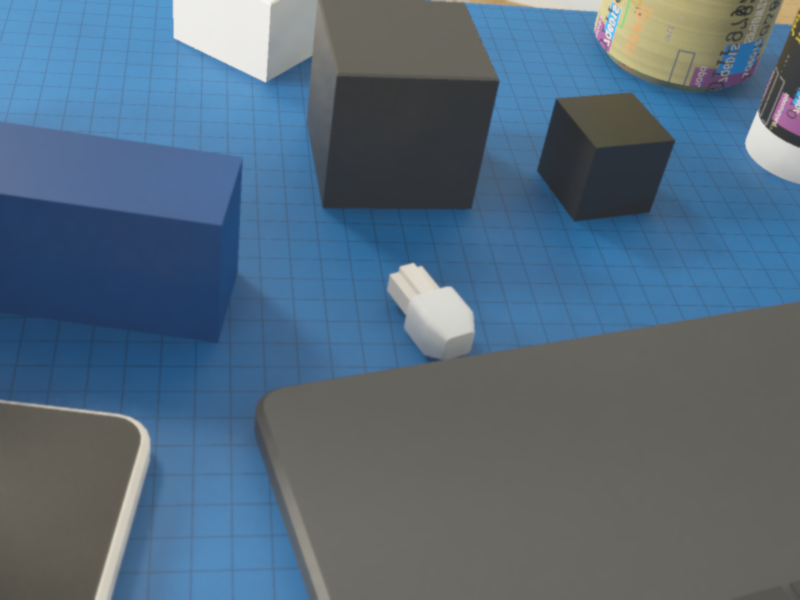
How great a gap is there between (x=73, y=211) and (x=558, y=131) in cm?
18.1

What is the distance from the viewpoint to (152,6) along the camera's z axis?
46.7 cm

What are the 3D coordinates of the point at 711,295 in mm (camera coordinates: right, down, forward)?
(106, -2, 368)

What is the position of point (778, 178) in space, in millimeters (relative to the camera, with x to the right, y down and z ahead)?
(151, -48, 430)

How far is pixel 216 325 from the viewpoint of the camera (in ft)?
1.034

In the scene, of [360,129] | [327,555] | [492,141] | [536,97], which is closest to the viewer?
[327,555]

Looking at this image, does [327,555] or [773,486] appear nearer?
[327,555]

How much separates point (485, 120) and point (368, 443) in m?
0.131

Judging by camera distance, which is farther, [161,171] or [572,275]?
[572,275]

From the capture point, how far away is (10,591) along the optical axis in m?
0.241

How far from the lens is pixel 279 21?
0.420 meters

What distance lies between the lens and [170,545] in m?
0.265

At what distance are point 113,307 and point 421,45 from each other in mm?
134

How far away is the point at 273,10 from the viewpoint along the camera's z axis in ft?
1.355

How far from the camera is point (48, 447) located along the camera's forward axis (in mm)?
273

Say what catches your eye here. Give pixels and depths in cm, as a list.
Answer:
- cube (398,104): 35.1 cm

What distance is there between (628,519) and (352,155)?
155mm

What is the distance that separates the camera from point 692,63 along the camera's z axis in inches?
18.04
